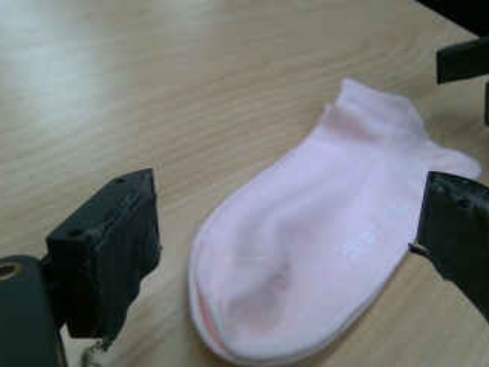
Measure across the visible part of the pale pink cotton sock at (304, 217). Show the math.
True size ≈ 7.5 cm
Opposite edges: (261, 174), (379, 291)
Apparent size = √((379 - 261)² + (291 - 174)²) = 166 px
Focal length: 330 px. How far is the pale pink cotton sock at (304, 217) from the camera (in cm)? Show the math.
Distance = focal length · true size / apparent size = 330 · 7.5 / 166 = 14.9 cm
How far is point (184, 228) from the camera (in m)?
0.14
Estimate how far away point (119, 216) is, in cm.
7.5
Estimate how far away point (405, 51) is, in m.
0.34
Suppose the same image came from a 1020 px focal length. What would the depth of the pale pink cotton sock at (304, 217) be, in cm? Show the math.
Distance = focal length · true size / apparent size = 1020 · 7.5 / 166 = 46.1 cm
